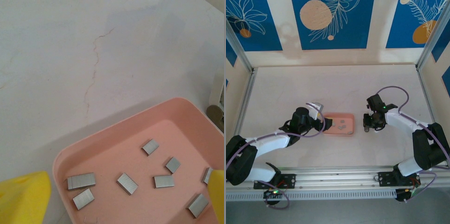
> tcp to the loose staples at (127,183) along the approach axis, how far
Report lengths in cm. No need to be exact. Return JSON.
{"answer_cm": 7}
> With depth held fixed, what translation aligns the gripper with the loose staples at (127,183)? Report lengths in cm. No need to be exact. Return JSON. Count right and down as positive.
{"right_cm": 0, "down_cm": 8}
